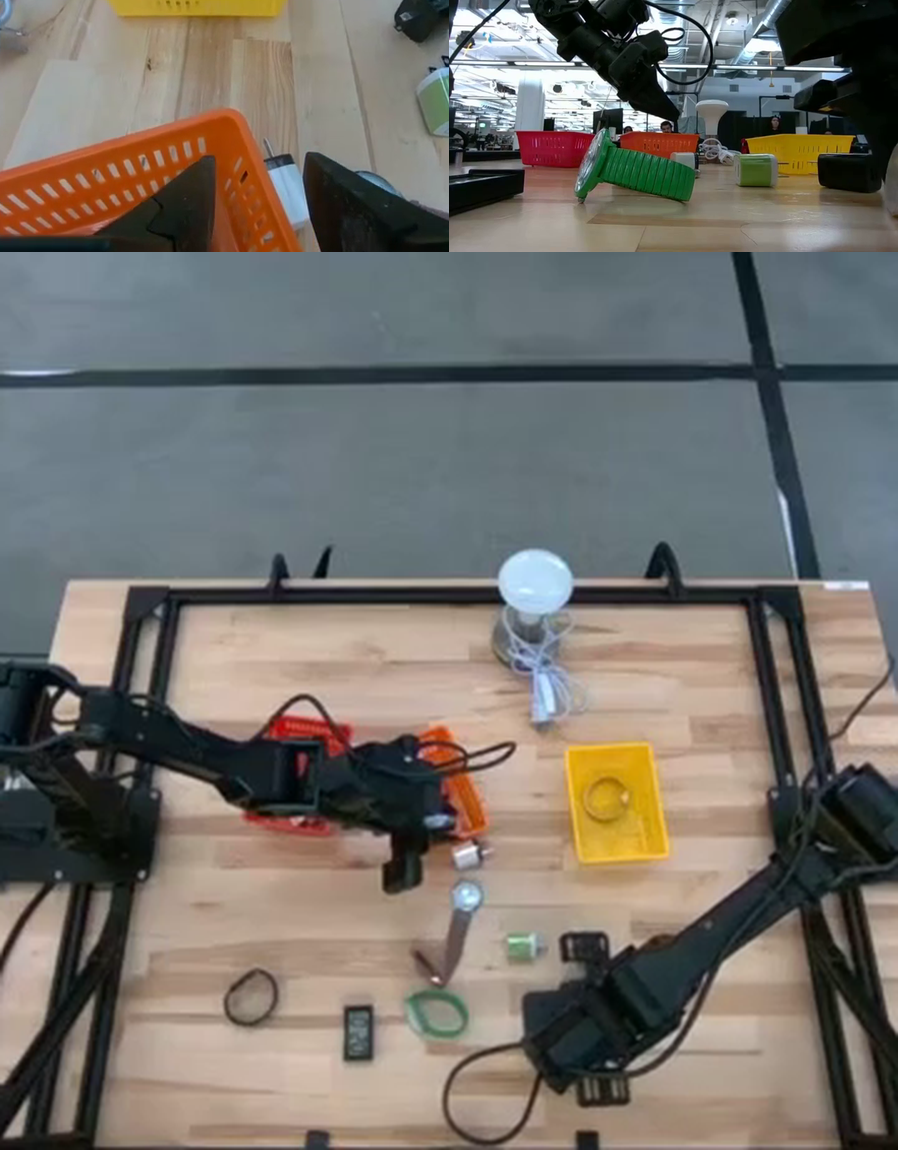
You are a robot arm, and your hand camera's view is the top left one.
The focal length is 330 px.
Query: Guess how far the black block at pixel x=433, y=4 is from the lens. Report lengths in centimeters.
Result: About 22.4cm from the camera.
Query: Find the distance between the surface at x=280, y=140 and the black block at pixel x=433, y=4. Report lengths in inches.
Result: Estimated: 5.8in.
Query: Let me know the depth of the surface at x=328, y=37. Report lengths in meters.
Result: Its depth is about 0.250m.
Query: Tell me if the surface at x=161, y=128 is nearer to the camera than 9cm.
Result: No.
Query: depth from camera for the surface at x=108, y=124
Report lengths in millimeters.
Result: Somewhere near 212mm.
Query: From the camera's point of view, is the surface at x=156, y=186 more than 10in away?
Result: No.
